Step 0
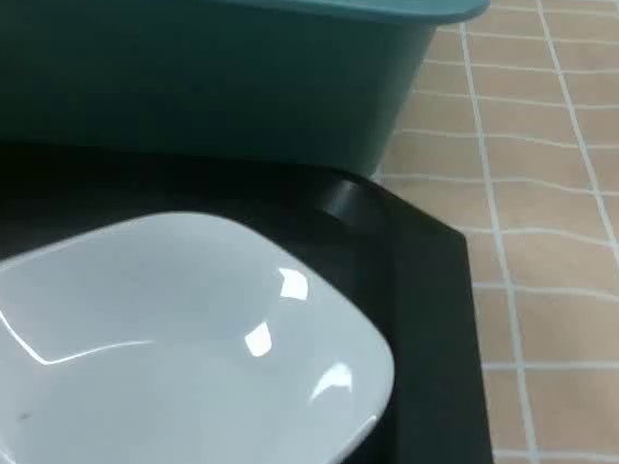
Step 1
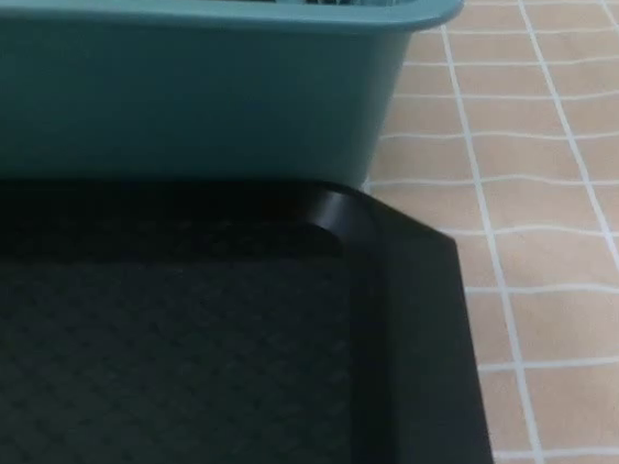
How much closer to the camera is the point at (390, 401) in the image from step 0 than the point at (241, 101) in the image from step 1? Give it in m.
0.088 m.

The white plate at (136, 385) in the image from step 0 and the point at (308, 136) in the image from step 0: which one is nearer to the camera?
The white plate at (136, 385) in the image from step 0.

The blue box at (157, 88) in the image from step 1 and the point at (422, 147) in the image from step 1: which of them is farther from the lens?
The point at (422, 147) in the image from step 1.

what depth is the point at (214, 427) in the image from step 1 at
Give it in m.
0.301 m.

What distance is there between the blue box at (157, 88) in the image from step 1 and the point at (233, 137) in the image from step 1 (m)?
0.035 m.

